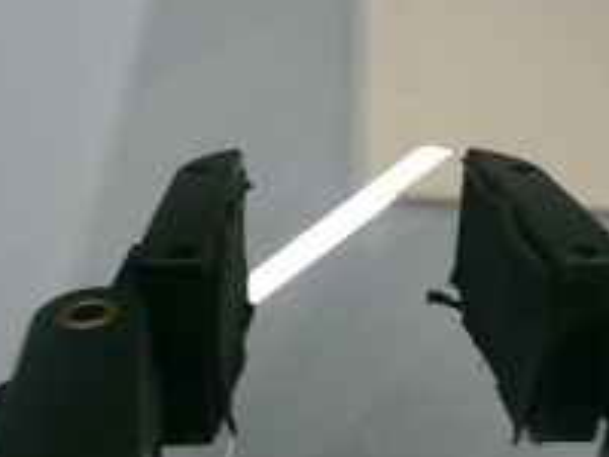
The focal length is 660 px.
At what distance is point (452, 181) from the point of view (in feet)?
0.599

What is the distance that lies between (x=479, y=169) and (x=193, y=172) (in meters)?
0.046

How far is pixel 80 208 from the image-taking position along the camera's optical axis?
0.172m

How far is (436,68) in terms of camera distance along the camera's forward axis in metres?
0.208

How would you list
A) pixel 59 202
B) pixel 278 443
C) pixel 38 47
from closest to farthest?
pixel 278 443
pixel 59 202
pixel 38 47

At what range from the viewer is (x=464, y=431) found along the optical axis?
0.143m

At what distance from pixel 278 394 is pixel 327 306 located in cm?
2.5

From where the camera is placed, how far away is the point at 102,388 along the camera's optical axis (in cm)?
6.5

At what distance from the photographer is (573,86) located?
0.677 feet

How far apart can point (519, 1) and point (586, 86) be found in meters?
0.044

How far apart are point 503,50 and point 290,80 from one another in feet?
0.234

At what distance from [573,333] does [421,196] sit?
0.101 m

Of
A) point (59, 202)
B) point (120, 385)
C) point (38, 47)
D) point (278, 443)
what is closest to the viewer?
point (120, 385)

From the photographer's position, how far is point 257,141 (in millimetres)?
188

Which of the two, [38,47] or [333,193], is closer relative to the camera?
[333,193]

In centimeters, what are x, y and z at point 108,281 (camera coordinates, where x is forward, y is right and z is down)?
(16.0, -4.7, 1.3)

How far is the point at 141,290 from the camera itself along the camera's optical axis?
8.1 centimetres

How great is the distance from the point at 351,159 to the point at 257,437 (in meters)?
0.081

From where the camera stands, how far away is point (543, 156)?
189mm

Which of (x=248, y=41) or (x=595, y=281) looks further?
(x=248, y=41)

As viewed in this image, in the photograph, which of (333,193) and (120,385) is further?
(333,193)

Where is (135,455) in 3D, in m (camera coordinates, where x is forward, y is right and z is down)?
(0.057, -0.015, 0.020)

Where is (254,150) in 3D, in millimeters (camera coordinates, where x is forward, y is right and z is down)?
(186, -14, -22)
